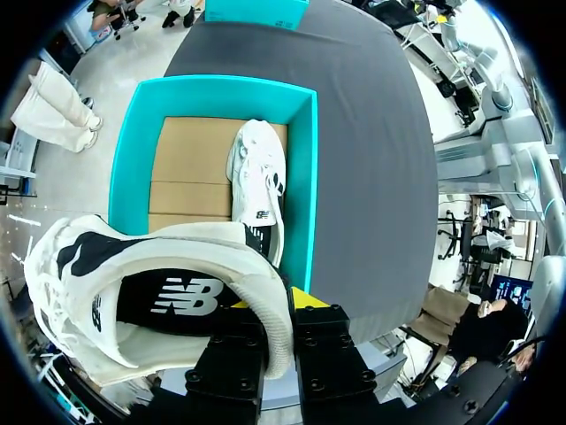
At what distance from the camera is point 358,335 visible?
0.470m

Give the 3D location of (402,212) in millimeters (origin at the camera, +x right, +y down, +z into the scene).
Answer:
(378, -16, 494)

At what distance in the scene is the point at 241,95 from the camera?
10.39 inches

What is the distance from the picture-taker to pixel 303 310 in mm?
87

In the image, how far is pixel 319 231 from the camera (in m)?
0.414

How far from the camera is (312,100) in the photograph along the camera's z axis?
10.00 inches

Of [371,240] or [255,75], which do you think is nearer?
[255,75]

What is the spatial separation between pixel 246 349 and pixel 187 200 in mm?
329

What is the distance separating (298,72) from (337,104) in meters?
0.138

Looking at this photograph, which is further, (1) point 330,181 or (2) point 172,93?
(1) point 330,181

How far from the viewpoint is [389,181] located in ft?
1.551

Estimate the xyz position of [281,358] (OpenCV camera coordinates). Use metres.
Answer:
(0.000, 0.067, 0.071)

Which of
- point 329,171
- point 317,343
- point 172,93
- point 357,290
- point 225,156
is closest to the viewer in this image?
point 317,343

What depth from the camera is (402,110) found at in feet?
1.640

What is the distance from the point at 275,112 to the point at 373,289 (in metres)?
0.522

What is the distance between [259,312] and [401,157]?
2.038 ft

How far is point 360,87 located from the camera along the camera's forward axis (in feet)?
1.455
